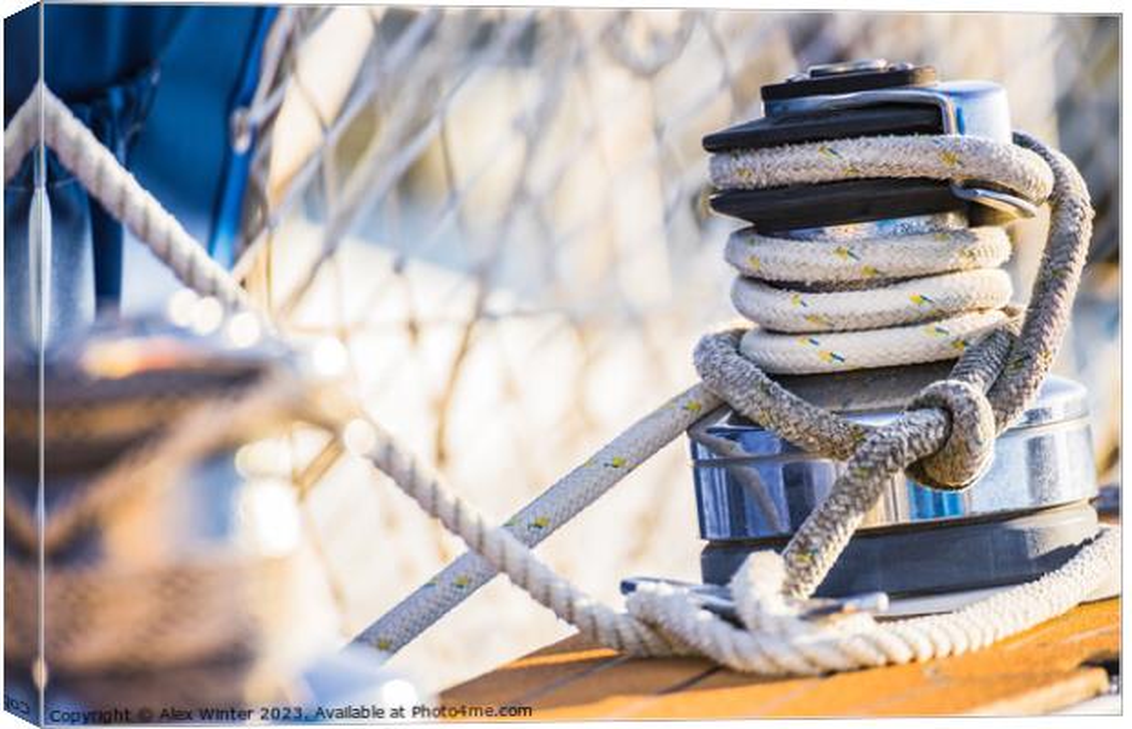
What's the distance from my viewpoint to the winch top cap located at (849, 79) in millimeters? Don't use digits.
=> one thousand one hundred thirty millimetres
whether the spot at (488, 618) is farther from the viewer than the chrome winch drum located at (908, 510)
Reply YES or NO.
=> YES
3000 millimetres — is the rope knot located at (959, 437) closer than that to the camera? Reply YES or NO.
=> YES
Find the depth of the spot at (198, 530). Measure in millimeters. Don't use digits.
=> nine hundred eighty-three millimetres
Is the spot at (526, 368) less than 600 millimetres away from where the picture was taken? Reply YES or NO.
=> NO
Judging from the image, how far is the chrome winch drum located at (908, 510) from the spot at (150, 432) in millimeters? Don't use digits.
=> two hundred eighty-six millimetres
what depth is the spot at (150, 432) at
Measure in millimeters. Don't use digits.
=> nine hundred sixty-five millimetres
